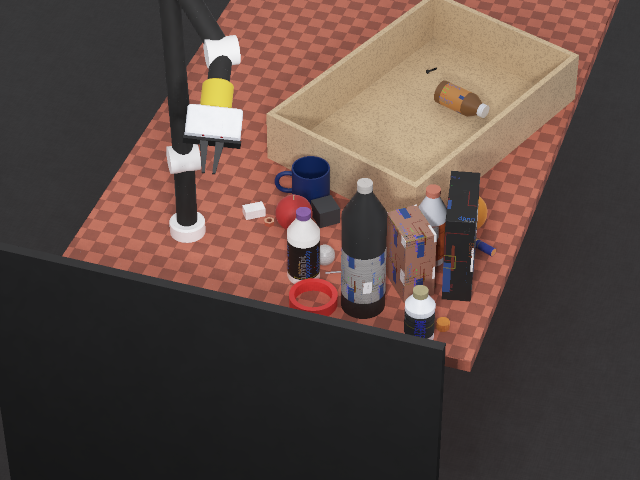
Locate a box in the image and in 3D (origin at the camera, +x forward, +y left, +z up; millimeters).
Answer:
[410,251], at (4007, -177, -23)

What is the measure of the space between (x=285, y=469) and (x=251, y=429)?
0.11 m

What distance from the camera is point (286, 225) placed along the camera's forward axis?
422.8 centimetres

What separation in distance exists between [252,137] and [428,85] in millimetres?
438

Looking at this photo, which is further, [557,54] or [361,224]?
[557,54]

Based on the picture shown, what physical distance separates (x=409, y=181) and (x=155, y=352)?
2.280ft

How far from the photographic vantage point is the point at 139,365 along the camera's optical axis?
3869 millimetres

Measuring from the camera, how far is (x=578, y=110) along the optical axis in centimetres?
584.2

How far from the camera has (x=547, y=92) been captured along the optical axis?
4485 mm

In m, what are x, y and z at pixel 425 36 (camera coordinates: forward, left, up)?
(4.754, -0.245, 0.473)

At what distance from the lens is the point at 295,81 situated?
183.61 inches

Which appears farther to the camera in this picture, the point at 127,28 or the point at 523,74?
the point at 127,28

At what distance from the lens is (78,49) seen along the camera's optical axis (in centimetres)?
607.4

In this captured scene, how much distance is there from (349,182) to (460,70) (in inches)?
20.95

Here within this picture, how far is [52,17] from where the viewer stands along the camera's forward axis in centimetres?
620.2

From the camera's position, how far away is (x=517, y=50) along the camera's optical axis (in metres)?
4.63

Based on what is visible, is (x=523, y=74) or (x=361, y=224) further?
(x=523, y=74)

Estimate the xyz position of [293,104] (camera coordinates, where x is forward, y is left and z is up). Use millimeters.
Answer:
(4417, 57, 292)
